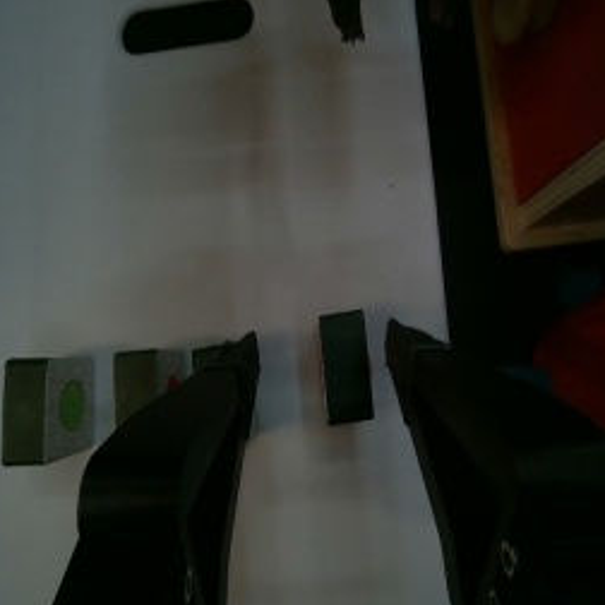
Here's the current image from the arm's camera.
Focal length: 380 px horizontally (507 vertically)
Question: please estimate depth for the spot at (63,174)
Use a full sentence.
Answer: The distance from the camera to the spot at (63,174) is 21 centimetres.

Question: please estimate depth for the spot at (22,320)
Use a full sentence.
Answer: The distance from the camera to the spot at (22,320) is 20 centimetres.

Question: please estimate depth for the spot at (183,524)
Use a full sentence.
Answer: The distance from the camera to the spot at (183,524) is 7 centimetres.

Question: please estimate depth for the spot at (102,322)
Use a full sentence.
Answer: The distance from the camera to the spot at (102,322) is 20 centimetres.

